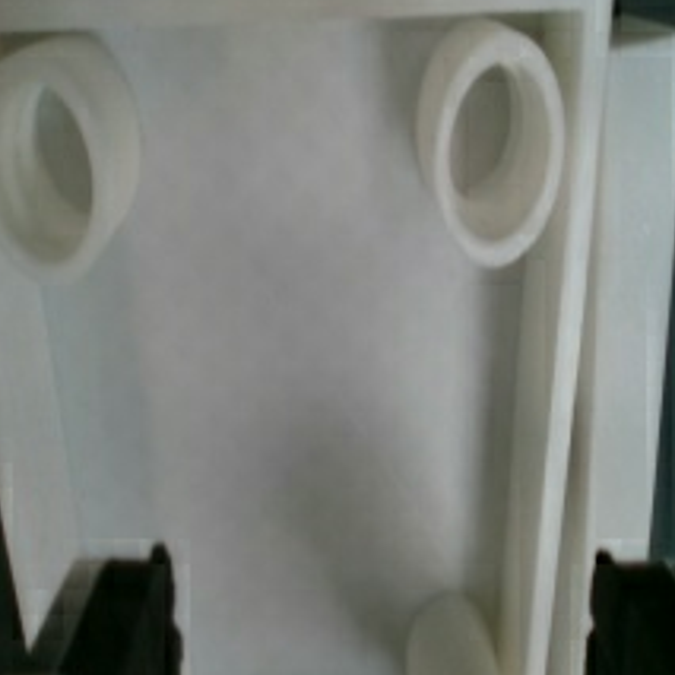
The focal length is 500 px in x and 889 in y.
1. I'd like the distance from the camera to the spot at pixel (546,289).
~14.6 centimetres
2. Any idea how far the spot at pixel (562,423) is from the spot at pixel (606,166)?
~4.3 centimetres
3. From the spot at pixel (77,236), how far is the spot at pixel (565,204)?
~13.2 centimetres
4. Give the depth of the spot at pixel (20,277) relative to the camera.
~15.6 centimetres
5. What is the distance between the spot at pixel (546,289) and the spot at pixel (20,277), measured point to point?
~15.9 centimetres
